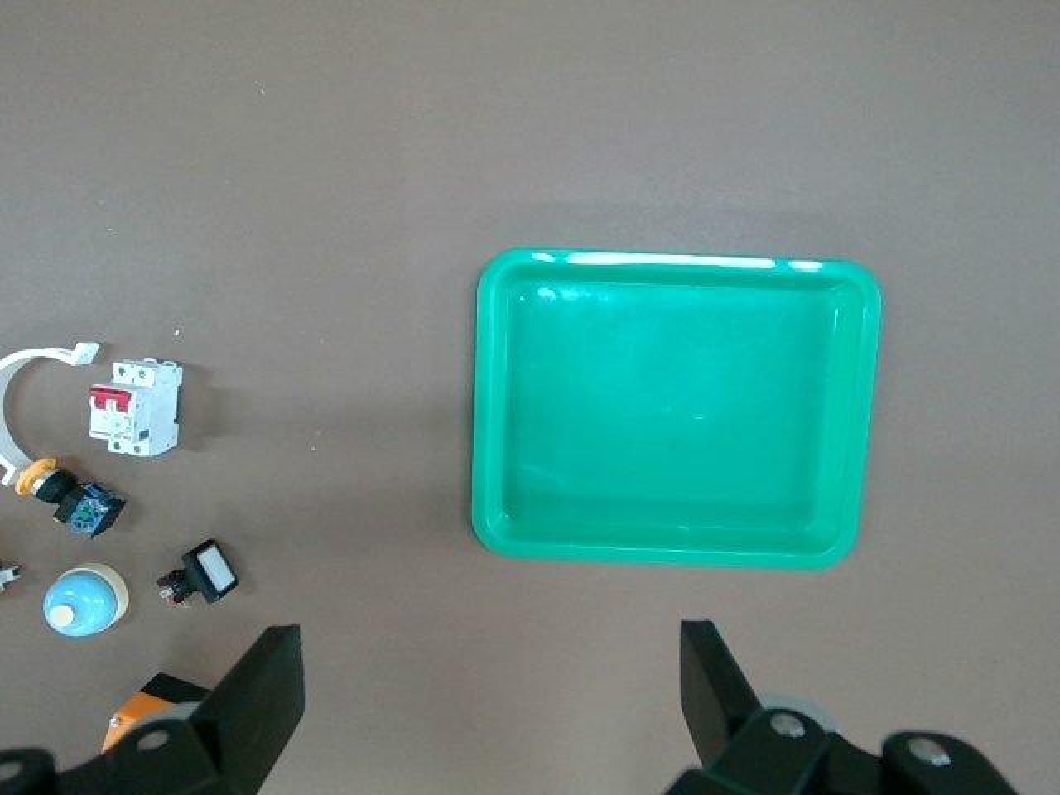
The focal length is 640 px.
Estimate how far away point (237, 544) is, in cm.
59.2
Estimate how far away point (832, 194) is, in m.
0.533
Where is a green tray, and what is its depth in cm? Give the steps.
Position in the image: (674, 401)
Endpoints: (475, 401), (868, 416)
Apparent size = √((868 − 475)² + (416 − 401)²) = 393 px
Physical size ≈ 33.1 cm
Depth = focal length × physical size / apparent size = 640 × 33.1 / 393 = 53.9 cm
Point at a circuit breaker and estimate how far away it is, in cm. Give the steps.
Position in the image: (134, 406)
Endpoints: (135, 361), (135, 456)
Apparent size = 456 − 361 = 95 px
Physical size ≈ 8.0 cm
Depth = focal length × physical size / apparent size = 640 × 8.0 / 95 = 53.9 cm
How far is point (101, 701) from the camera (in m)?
0.619
